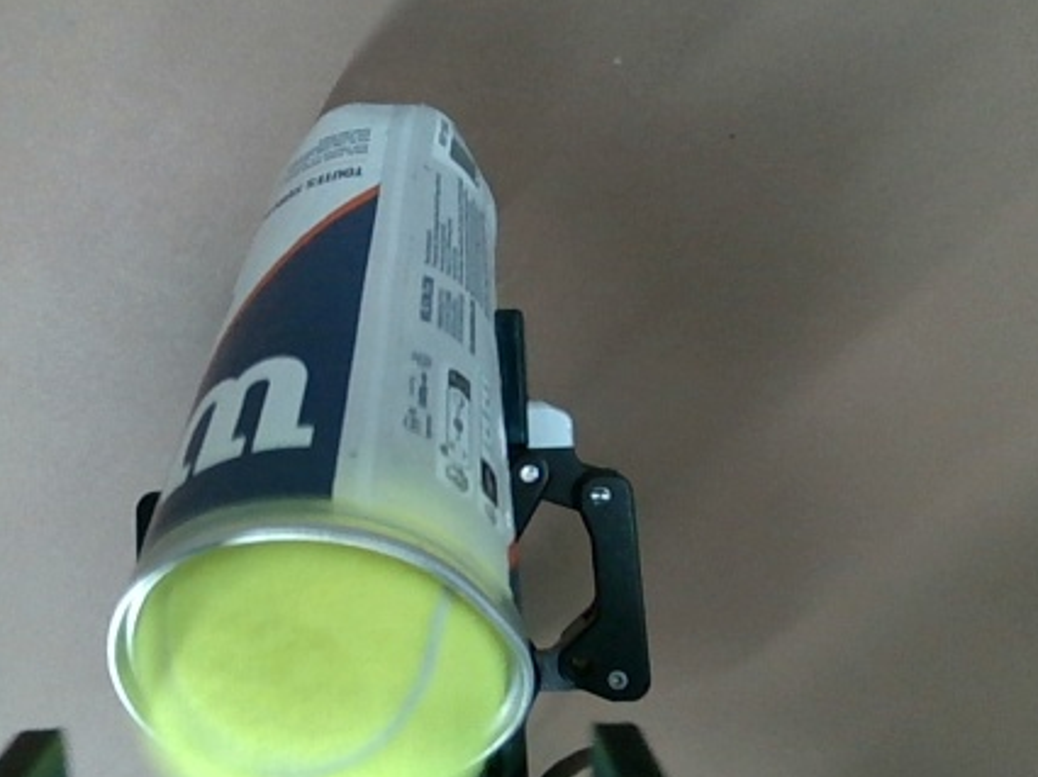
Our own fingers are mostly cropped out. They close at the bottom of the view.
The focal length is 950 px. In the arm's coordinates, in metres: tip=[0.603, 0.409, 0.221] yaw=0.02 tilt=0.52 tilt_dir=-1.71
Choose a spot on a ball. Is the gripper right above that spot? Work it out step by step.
Ball: at (320, 705)
Where the gripper would land: (334, 722)
Offset right in the picture: about -0.003 m
Offset up in the picture: about 0.002 m
Picture right, in the arm's axes = (cos(yaw), sin(yaw)) = (cos(0.02), sin(0.02)) = (1.000, 0.020)
Picture up, in the arm's axes = (-sin(yaw), cos(yaw)) = (-0.020, 1.000)
Move = offset right * picture right + offset up * picture up = -0.003 * (1.000, 0.020) + 0.002 * (-0.020, 1.000) = (-0.003, 0.002) m
Target = tip + move = (0.603, 0.409) + (-0.003, 0.002) = (0.600, 0.411) m
Length of the move = sqrt((-0.003)^2 + 0.002^2) = 0.004 m
Lined up (within 0.02 m)? 0.004 < 0.02, so yes
